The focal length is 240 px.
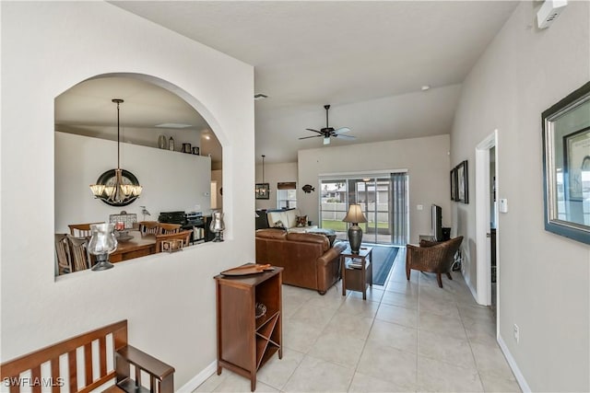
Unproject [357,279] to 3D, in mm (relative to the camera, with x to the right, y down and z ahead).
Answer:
(904, 1206, 3512)

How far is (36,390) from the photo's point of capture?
1.15m

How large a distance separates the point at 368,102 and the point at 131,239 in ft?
15.5

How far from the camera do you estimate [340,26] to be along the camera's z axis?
6.68 feet

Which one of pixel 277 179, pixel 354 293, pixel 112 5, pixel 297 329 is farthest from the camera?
pixel 277 179

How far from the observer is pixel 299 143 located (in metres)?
7.46

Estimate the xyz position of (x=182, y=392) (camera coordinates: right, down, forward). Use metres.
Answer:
(-0.84, 1.48, 1.82)

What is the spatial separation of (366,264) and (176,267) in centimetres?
278

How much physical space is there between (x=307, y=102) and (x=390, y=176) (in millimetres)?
3644

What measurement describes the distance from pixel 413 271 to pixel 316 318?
2.56 m

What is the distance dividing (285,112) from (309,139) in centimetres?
226

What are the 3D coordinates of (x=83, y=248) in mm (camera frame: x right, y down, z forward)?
(-1972, 481, 2252)

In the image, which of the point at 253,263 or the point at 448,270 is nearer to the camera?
the point at 253,263

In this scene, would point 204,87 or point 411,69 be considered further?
point 411,69

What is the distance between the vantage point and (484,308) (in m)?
3.07

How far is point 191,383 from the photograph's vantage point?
74.0 inches

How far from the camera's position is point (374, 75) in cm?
316

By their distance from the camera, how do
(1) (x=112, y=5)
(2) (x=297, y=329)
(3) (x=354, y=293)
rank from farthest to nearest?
1. (3) (x=354, y=293)
2. (2) (x=297, y=329)
3. (1) (x=112, y=5)

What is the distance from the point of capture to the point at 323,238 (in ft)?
11.8

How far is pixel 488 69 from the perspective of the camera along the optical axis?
8.54 ft

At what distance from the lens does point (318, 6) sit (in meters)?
1.79

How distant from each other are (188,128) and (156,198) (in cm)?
167

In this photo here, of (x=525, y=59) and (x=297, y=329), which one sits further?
(x=297, y=329)
